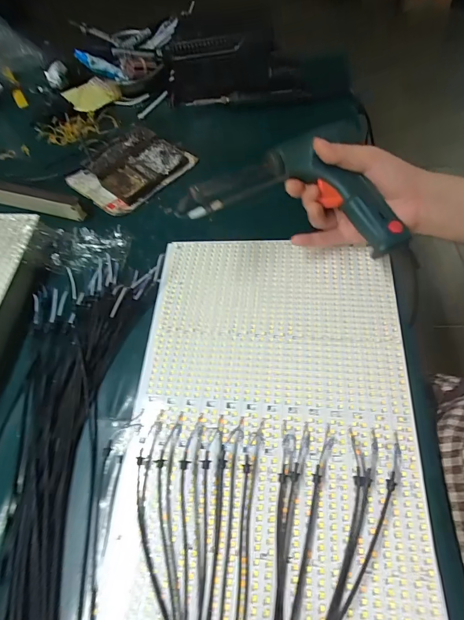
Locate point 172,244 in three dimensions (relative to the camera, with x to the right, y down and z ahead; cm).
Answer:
(-7.1, -7.8, 42.2)

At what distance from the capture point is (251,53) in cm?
51.1

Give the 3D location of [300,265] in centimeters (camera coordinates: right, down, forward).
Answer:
(7.5, -4.8, 38.7)

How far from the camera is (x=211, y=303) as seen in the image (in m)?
0.372

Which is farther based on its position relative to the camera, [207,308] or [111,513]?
[207,308]

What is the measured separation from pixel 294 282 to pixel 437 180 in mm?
162

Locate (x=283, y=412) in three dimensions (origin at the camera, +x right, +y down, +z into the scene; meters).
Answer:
(0.044, 0.089, 0.306)

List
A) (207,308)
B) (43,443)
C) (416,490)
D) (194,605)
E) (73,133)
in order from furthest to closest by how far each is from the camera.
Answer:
(73,133) → (207,308) → (43,443) → (416,490) → (194,605)

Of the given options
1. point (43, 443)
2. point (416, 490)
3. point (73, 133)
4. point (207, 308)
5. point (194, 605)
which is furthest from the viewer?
point (73, 133)

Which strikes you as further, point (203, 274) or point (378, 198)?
point (203, 274)

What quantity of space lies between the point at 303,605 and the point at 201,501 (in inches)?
3.78

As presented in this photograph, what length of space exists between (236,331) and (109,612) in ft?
0.765

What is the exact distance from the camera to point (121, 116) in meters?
0.556

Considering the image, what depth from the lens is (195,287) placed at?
385 mm

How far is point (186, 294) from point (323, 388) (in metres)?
0.170

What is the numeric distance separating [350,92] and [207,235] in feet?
1.315

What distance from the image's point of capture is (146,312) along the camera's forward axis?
378mm

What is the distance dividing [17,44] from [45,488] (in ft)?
2.337

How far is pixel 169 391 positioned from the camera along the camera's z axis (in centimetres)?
32.5

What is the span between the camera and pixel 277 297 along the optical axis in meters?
0.370

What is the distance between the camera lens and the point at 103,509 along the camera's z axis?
0.940 ft

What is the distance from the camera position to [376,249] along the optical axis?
12.99 inches

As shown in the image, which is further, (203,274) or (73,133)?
(73,133)
